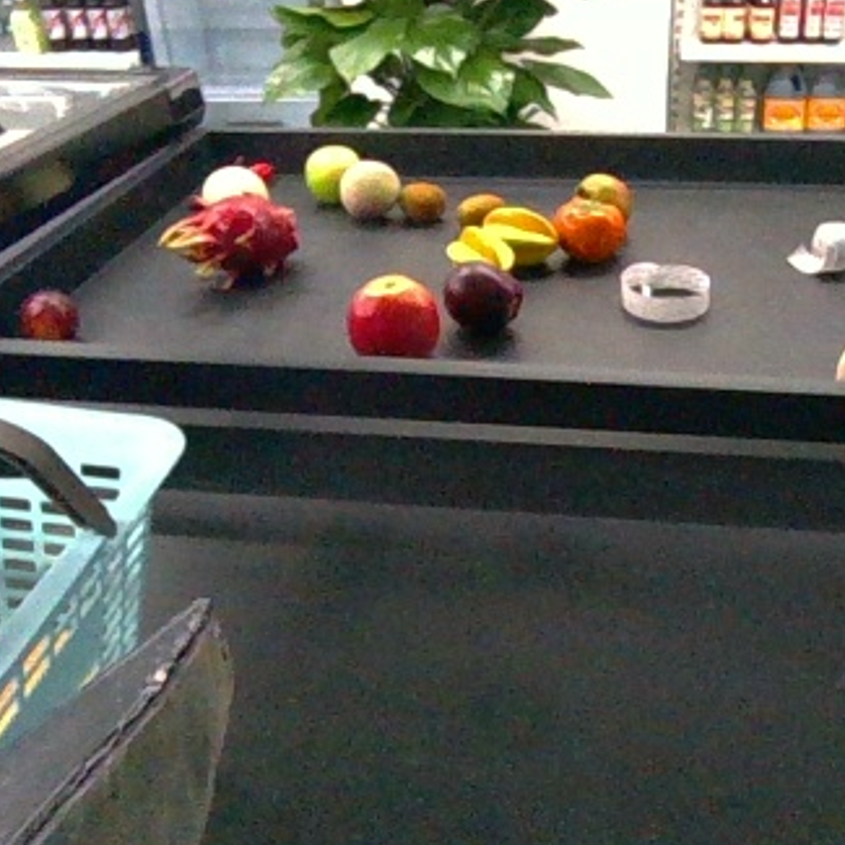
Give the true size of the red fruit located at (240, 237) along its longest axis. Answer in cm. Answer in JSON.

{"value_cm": 13.2}

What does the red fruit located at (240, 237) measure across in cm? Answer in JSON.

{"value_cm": 9.1}

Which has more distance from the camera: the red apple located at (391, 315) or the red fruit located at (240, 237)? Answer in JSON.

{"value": "red fruit"}

